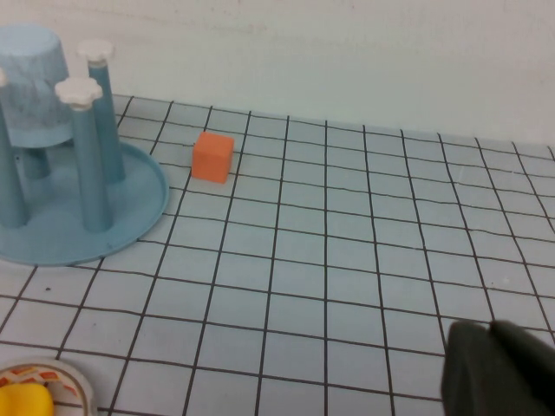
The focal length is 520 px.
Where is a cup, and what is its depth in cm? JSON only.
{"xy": [34, 85], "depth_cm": 38.8}
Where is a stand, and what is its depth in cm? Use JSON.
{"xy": [82, 227], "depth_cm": 44.0}
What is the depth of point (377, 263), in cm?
45.6
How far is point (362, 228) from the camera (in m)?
0.487
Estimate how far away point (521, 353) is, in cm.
9.6
